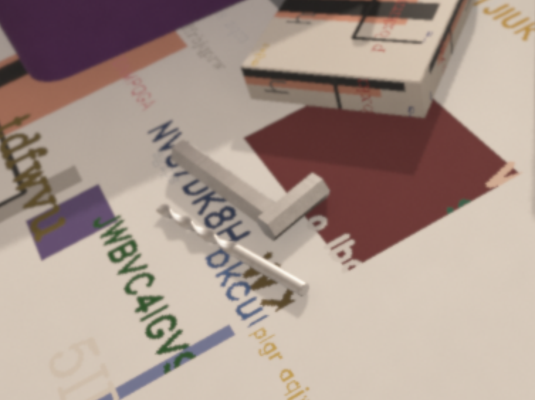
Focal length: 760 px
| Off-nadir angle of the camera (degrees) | 46 |
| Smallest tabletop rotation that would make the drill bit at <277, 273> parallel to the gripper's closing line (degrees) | 40 |
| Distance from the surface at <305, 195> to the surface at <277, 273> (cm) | 2.6 |
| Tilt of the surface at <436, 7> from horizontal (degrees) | 0 |
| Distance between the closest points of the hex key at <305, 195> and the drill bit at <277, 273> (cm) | 0.7 |
